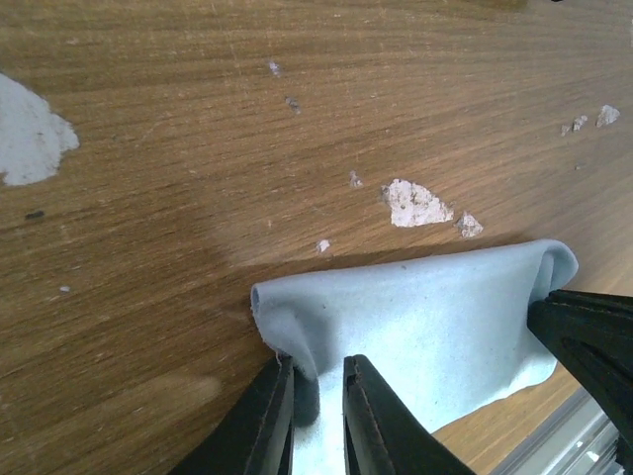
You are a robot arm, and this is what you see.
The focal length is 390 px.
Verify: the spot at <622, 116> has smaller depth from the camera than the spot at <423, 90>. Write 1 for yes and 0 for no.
0
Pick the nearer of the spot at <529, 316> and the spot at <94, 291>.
spot at <94, 291>
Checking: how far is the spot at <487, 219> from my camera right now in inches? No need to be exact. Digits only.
5
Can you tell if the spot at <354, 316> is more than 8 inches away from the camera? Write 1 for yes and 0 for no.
0
